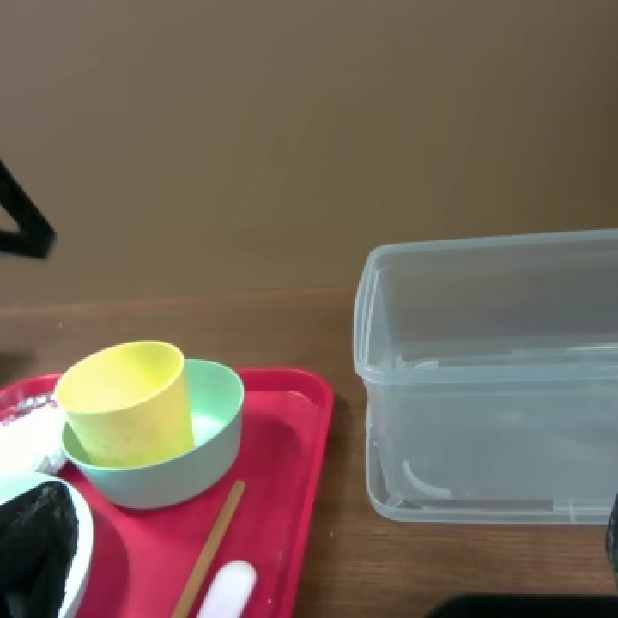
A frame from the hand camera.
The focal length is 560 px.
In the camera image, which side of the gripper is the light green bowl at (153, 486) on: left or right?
left
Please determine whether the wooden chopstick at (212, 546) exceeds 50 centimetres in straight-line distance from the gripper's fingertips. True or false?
False
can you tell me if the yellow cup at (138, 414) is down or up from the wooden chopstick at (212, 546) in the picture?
up
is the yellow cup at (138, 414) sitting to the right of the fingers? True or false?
False
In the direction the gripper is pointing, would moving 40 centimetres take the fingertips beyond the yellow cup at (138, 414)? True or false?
True
